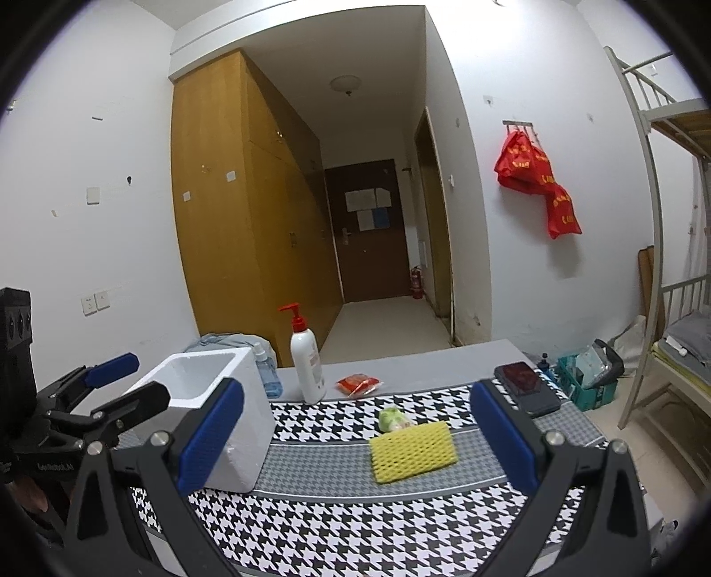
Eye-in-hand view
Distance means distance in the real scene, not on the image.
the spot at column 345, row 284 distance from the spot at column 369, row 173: 1.7 meters
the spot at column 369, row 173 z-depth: 3.7 meters
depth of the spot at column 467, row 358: 0.6 meters
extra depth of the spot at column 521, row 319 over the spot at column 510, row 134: 0.3 meters
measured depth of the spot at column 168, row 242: 1.4 meters
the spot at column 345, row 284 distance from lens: 4.1 meters
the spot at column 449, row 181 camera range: 1.8 meters
